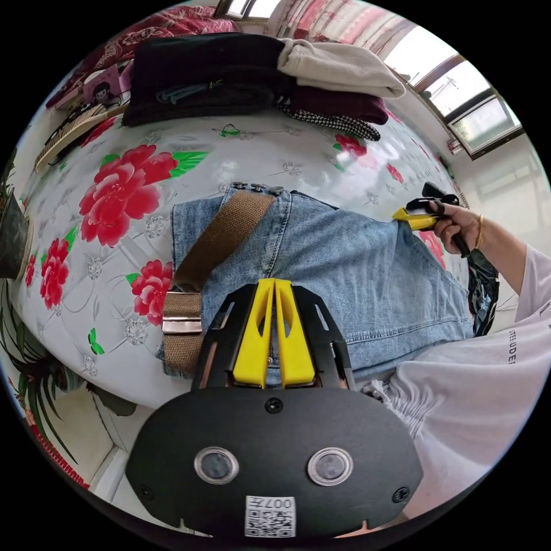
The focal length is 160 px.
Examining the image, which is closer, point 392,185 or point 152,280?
point 152,280

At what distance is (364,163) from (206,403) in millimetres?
527

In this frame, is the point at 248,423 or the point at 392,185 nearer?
the point at 248,423

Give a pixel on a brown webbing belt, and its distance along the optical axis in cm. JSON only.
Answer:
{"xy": [212, 253], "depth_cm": 14.5}

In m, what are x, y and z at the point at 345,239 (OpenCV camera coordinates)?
(0.092, -0.054, 0.201)

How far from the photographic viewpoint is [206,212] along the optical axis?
16.7 cm

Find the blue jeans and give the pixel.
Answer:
(344, 270)

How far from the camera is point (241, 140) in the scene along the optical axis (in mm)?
237

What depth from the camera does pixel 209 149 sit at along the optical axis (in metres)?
0.22

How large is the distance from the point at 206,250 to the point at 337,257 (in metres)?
0.15

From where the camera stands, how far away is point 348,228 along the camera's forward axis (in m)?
0.20

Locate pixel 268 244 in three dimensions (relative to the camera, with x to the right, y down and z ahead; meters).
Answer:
(-0.009, -0.039, 0.176)

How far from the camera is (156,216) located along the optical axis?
181 millimetres

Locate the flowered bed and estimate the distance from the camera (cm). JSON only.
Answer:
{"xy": [189, 171], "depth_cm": 20.1}

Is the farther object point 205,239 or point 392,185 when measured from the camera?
point 392,185

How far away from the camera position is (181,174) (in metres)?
0.20

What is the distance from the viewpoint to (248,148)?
237 millimetres

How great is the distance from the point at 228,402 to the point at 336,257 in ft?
0.62

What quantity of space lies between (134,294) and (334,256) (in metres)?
0.26

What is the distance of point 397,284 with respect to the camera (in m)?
0.25
